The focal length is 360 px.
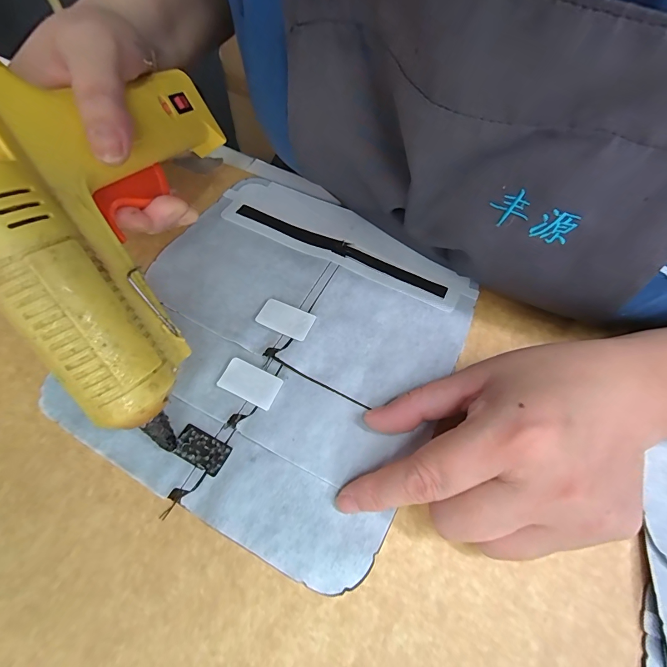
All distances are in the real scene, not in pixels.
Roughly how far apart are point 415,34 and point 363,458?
0.603 feet

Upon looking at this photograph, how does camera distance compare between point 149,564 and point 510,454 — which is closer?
point 510,454

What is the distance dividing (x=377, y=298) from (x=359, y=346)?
37 mm

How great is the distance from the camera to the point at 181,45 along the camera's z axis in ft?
0.827

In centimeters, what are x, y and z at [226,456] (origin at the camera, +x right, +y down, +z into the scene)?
(-5.5, 6.2, 18.2)

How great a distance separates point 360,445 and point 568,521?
9.3 centimetres

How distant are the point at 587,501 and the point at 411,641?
9.3 centimetres

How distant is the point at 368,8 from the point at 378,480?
20.2cm

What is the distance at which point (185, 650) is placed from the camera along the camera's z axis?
0.488 ft

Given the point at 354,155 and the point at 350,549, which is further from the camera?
the point at 354,155

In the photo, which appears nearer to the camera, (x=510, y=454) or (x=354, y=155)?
(x=510, y=454)

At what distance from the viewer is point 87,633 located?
0.150 meters

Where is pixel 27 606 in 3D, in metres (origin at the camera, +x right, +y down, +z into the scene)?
(-0.131, 0.117, 0.154)

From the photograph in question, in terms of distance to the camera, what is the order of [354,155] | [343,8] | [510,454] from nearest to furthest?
1. [510,454]
2. [343,8]
3. [354,155]

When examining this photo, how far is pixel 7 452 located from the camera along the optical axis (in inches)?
7.19

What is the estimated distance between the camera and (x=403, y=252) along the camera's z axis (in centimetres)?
25.3

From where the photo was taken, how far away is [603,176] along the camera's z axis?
0.145m

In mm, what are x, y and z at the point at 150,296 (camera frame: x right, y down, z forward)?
(-89, -18, 175)

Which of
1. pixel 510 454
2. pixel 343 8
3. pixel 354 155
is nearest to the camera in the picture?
pixel 510 454

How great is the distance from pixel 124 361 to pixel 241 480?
7.9 cm

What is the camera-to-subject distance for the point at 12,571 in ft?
0.523

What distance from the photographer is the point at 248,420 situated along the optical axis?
0.192 metres

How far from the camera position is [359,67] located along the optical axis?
0.569 feet
